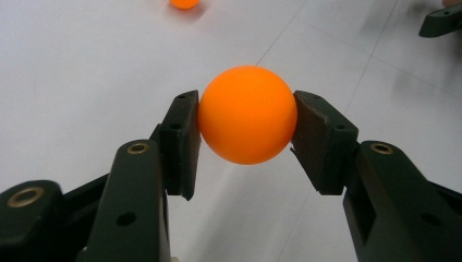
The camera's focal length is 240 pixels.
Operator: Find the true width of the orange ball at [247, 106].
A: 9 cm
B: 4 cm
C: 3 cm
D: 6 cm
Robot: B
